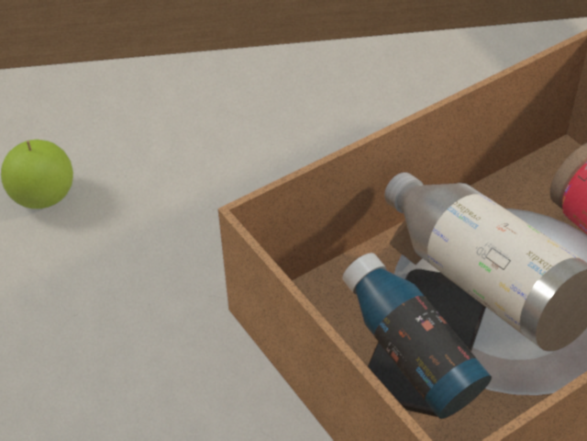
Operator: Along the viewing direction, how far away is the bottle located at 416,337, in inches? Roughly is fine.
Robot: 26
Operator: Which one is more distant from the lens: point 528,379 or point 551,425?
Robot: point 528,379
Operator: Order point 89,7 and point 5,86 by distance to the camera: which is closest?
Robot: point 5,86
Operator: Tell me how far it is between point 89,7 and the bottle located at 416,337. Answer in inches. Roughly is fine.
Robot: 66
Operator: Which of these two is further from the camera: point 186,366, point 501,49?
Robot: point 501,49
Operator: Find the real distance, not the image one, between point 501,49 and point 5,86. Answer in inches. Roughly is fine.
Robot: 20
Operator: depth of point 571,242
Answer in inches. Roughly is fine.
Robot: 33
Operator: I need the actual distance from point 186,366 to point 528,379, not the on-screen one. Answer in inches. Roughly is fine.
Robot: 10
